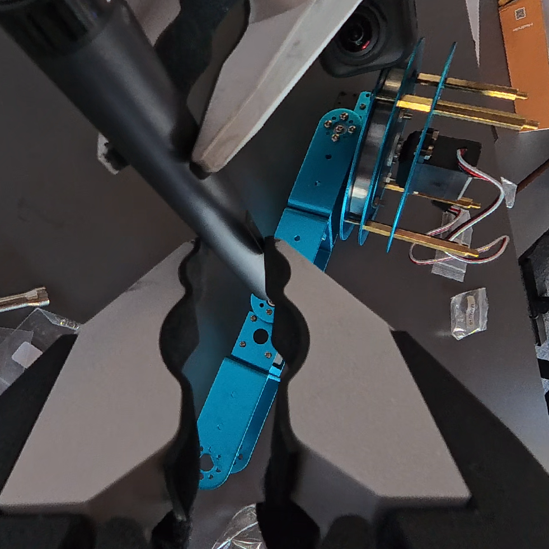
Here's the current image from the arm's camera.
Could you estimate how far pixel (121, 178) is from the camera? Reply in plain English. It's roughly 23.0 centimetres from the lens.
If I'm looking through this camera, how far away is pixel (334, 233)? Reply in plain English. 27.7 centimetres, roughly.
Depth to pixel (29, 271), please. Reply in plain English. 20.7 centimetres from the camera.
